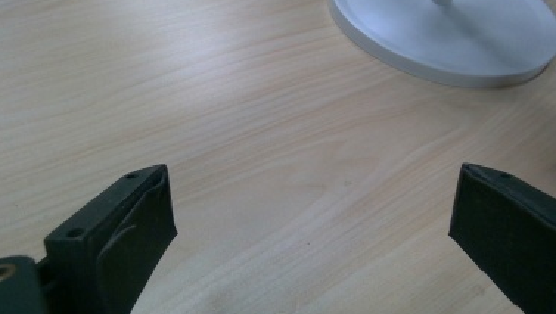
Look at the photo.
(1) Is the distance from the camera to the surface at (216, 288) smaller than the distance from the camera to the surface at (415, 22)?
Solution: Yes
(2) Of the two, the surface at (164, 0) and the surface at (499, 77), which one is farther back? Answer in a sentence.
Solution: The surface at (164, 0) is the more distant one.
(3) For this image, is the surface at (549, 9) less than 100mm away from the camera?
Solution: No
